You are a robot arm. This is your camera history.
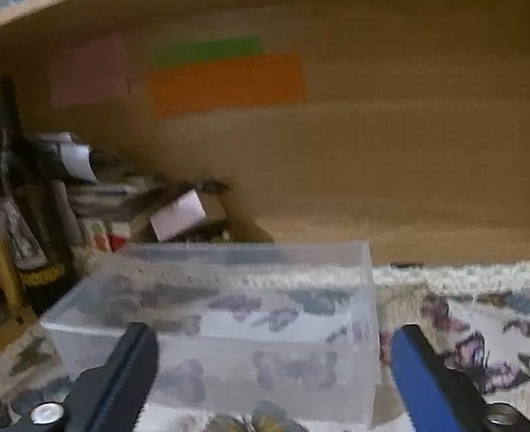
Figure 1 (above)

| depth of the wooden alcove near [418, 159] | 47.4 centimetres |
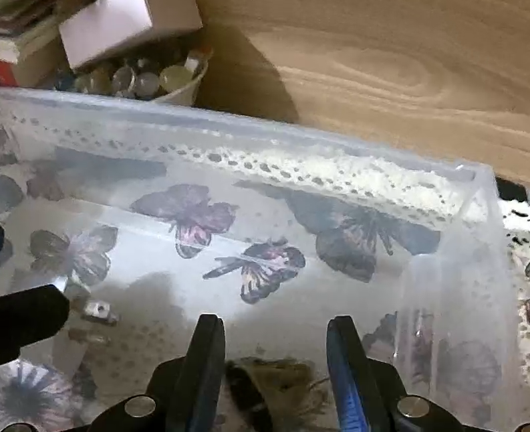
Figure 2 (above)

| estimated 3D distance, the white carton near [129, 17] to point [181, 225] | 13.0 centimetres |
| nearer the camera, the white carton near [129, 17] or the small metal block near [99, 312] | the small metal block |
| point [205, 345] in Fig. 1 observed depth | 26.5 centimetres |
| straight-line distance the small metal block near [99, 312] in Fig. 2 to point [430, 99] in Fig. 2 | 25.2 centimetres |
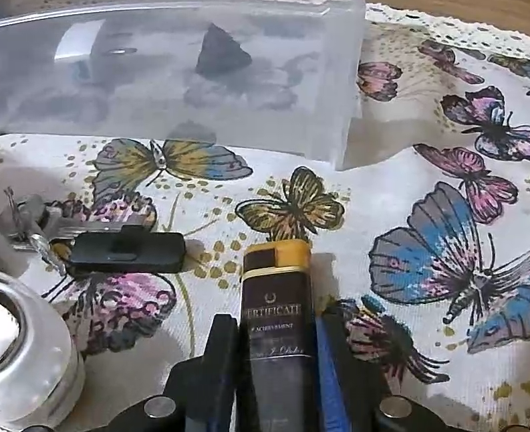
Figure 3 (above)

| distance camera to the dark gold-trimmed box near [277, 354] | 10.6 centimetres |
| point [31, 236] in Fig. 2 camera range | 21.4 centimetres |
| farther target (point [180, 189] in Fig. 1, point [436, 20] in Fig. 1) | point [180, 189] in Fig. 1 |
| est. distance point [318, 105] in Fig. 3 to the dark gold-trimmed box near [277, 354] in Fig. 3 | 10.7 centimetres |
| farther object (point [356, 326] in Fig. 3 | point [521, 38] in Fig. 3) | point [521, 38] in Fig. 3 |
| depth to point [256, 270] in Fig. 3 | 13.1 centimetres |
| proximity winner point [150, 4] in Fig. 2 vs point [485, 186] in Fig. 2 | point [485, 186] in Fig. 2 |
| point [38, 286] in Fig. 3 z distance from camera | 14.2 centimetres |
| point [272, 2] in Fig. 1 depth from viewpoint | 45.3 centimetres |
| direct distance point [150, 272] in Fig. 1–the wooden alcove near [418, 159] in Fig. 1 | 34.5 centimetres |
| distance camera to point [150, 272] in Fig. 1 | 46.1 centimetres |
